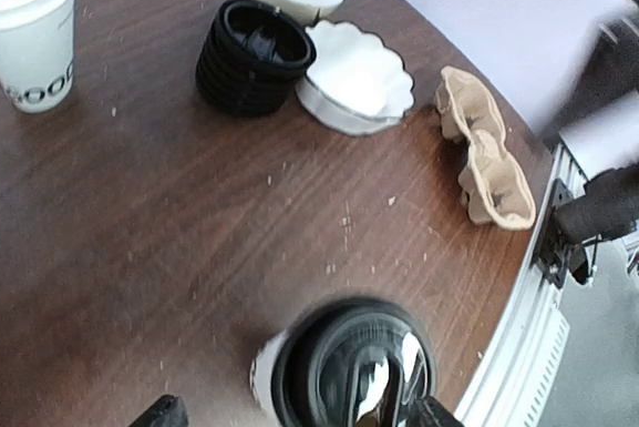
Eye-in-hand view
(1) If the arm on the image's right takes whichever of the two is further right, which does it take, the black lid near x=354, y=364 or the white coffee cup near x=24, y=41?
Solution: the black lid
(2) Sweeping the white coffee cup away from the black lid means moving it which way in the image, right or left?
Solution: left
